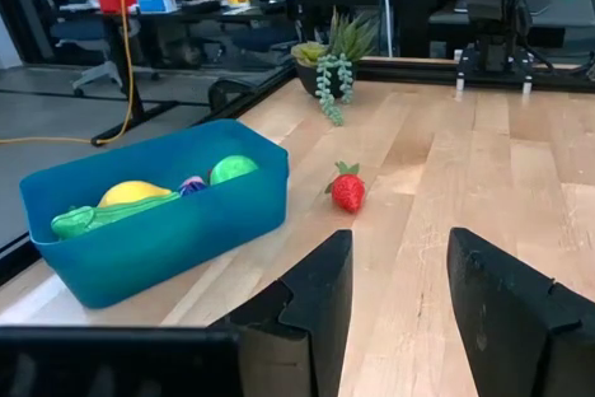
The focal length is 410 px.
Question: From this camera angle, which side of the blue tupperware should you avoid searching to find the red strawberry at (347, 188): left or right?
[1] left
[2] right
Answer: [1] left

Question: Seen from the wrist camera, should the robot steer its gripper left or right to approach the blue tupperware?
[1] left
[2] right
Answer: [1] left

